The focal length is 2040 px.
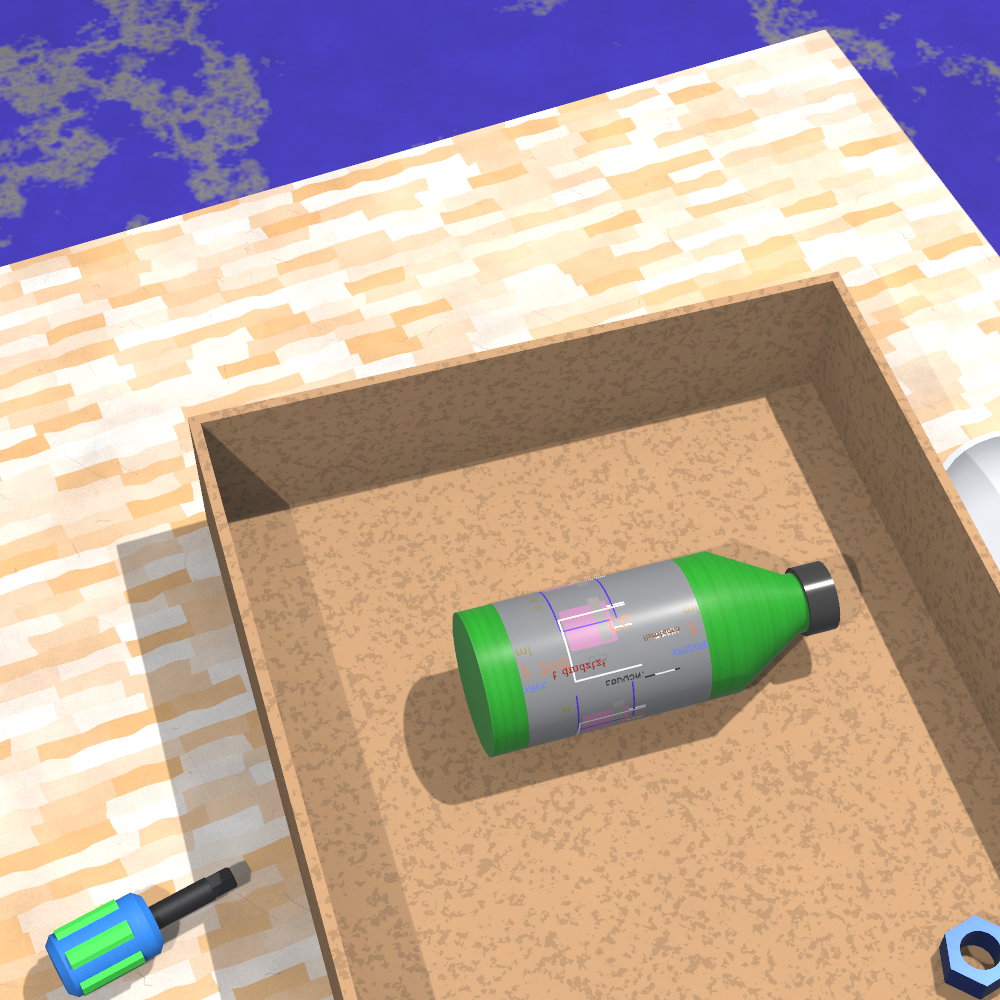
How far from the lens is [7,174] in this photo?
6.327ft

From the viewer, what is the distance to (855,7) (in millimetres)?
2078

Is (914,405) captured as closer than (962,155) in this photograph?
Yes

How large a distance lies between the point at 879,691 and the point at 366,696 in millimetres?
221

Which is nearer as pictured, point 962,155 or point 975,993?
point 975,993

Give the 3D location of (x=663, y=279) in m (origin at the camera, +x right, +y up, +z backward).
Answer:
(0.082, 0.111, -1.022)

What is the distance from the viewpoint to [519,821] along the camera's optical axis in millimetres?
839

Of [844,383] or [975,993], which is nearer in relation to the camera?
[975,993]

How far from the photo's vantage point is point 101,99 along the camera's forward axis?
1990 millimetres

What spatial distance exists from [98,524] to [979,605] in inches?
15.47

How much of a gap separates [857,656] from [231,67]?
4.283 ft

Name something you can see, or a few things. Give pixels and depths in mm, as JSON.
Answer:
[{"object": "screwdriver", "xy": [124, 934], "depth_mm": 782}, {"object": "nut", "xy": [962, 970], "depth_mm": 787}]

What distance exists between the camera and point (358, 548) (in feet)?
3.017

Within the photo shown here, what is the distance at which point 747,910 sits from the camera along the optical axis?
0.816m

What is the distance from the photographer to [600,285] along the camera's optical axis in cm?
101.9

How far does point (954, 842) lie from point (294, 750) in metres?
0.276

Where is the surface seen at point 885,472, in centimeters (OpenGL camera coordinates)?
(17.3, 1.2, -91.2)

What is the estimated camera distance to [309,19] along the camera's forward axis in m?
2.062
